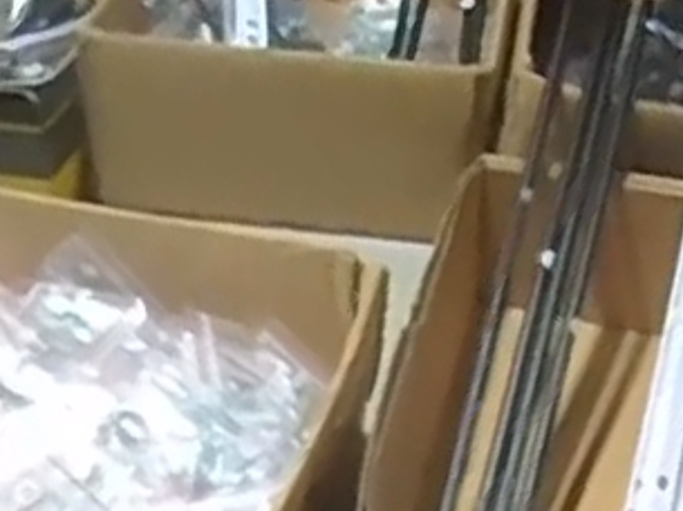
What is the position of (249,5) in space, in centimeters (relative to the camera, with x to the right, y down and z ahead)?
(-6.1, -16.7, 93.5)

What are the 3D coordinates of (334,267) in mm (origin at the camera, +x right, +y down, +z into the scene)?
(-3, 6, 694)

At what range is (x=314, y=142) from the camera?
0.86m

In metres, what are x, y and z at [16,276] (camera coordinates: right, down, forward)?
(-0.169, 0.011, 0.734)

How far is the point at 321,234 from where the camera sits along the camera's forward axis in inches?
35.19

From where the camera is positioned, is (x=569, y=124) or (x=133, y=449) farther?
(x=569, y=124)

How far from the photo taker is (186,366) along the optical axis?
0.68 meters

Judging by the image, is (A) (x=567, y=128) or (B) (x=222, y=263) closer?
(B) (x=222, y=263)

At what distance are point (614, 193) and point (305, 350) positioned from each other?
0.19 m

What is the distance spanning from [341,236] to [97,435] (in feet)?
0.93

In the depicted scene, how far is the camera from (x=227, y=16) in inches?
37.14

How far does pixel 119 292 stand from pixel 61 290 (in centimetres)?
3.0

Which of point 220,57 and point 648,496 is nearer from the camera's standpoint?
point 648,496

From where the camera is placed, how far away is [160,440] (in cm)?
65.4

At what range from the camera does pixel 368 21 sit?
3.459 ft

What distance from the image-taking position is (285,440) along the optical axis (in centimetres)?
66.9

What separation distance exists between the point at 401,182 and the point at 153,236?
0.20 m

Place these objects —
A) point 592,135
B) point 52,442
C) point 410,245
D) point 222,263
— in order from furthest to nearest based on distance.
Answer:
point 410,245 → point 592,135 → point 222,263 → point 52,442

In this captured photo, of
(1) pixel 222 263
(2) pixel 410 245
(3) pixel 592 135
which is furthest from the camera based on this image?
(2) pixel 410 245

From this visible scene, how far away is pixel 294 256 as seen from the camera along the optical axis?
2.287 feet

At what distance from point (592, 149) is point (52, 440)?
1.106 feet

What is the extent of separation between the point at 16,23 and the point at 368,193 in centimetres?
30.4

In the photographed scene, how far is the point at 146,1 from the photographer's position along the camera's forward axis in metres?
0.97
